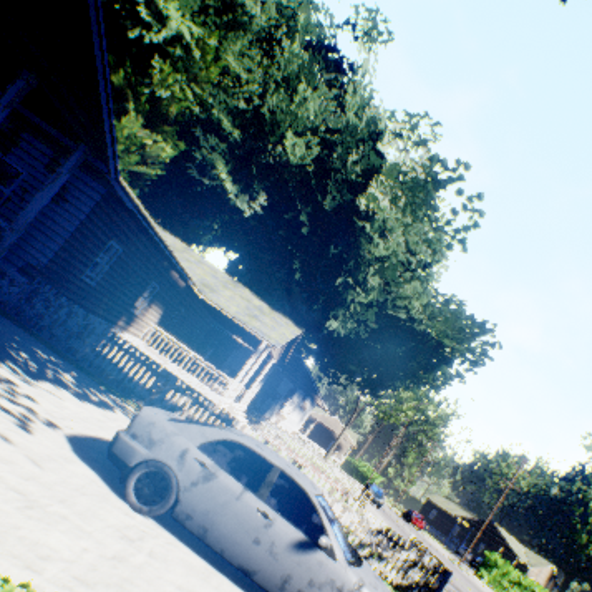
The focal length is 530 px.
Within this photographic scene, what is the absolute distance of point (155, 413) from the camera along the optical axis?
24.7 feet

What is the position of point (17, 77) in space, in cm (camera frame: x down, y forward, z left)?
(-377, 1041, 487)

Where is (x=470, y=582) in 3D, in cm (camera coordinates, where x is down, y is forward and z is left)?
(2024, 3426, -1230)

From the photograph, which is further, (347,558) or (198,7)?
(198,7)

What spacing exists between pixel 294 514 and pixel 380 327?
87.7ft

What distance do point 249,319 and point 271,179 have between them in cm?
907

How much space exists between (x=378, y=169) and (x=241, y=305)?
1305 cm

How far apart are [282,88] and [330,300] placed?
13980 mm

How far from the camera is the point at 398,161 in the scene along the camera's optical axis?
3211cm

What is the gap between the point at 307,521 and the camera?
22.1ft

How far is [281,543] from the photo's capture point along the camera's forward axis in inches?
257

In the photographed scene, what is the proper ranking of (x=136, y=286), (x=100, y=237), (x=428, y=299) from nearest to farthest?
(x=100, y=237), (x=136, y=286), (x=428, y=299)

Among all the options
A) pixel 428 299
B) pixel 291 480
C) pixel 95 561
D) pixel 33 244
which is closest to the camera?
pixel 95 561

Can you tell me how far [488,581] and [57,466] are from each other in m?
50.5

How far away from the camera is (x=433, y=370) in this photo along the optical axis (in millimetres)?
31178

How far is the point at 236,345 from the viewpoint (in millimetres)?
38991

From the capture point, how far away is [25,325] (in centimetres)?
1556

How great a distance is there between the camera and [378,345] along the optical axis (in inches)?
1260

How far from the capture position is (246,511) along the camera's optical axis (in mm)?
6720

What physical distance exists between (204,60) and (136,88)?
3987 millimetres

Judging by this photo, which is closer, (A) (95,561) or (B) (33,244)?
(A) (95,561)

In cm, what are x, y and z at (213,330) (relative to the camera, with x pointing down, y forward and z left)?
(296, 4190, 630)

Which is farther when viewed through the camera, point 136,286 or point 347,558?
point 136,286
